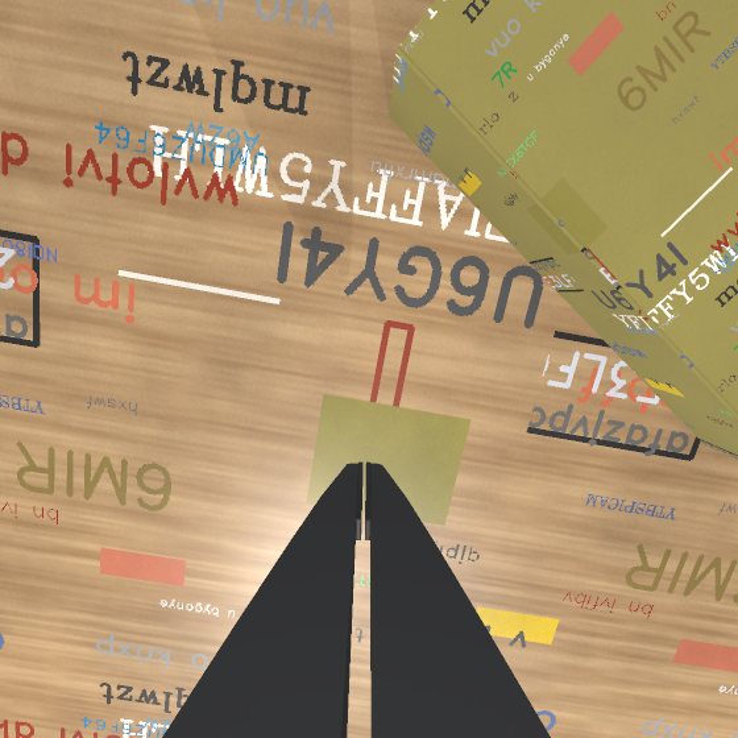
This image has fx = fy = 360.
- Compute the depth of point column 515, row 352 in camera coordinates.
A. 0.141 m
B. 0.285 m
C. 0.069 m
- A
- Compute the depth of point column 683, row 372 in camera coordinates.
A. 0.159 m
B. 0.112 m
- B
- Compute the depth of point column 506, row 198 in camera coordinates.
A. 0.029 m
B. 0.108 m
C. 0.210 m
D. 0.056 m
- B
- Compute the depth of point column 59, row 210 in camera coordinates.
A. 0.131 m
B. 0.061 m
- A
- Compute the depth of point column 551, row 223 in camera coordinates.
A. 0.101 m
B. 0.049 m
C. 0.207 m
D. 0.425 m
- A
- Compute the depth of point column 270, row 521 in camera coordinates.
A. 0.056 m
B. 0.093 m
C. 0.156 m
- C
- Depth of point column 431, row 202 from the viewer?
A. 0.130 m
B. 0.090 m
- A
